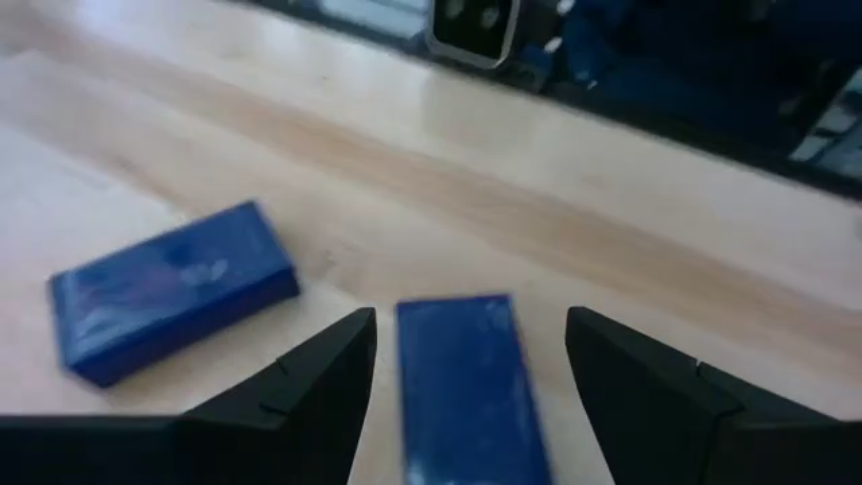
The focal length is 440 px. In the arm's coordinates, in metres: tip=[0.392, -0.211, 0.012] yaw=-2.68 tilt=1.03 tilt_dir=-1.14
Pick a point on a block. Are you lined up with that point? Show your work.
Block: pixel (470, 384)
Going straight down, the gripper lands at: (470, 341)
Gap right in the picture ≈ 0.000 m
Gap up in the picture ≈ -0.012 m
Picture right, in the arm's axes = (cos(yaw), sin(yaw)) = (cos(-2.68), sin(-2.68)) = (-0.895, -0.445)
Picture up, in the arm's axes = (-sin(yaw), cos(yaw)) = (0.445, -0.895)
Move = gap right * picture right + gap up * picture up = 0.000 * (-0.895, -0.445) + (-0.012) * (0.445, -0.895) = (-0.005, 0.011) m
Target = tip + move = (0.392, -0.211) + (-0.005, 0.011) = (0.387, -0.200) m
Length of the move = sqrt((-0.005)^2 + 0.011^2) = 0.012 m
Lined up (within 0.02 m)? 0.012 < 0.02, so yes
